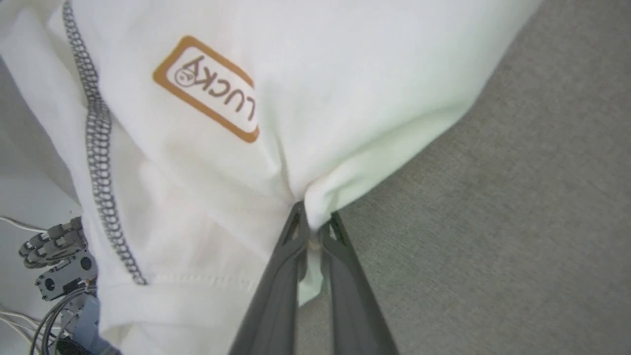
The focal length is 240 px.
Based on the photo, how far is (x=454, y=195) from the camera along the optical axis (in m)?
0.14

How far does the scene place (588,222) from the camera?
0.407ft

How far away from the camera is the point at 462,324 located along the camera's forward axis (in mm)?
148

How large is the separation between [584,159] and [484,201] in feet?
0.18

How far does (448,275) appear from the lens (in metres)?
0.14

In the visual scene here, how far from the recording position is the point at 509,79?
124mm

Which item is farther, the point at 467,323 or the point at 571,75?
the point at 467,323

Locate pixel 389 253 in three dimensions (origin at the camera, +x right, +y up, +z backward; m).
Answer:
(0.046, -0.036, -0.151)

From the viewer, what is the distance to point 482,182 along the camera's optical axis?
0.13m

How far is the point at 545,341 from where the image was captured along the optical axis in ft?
0.45

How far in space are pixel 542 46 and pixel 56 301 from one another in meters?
0.74

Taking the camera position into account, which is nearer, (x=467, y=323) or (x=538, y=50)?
(x=538, y=50)

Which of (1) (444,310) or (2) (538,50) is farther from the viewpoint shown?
(1) (444,310)

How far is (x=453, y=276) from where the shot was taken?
0.14 meters

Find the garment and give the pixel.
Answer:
(369, 73)

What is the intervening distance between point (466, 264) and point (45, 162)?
35.9 cm

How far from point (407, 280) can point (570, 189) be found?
0.328 ft

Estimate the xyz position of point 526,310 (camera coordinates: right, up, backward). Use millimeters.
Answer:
(123, -67, -138)
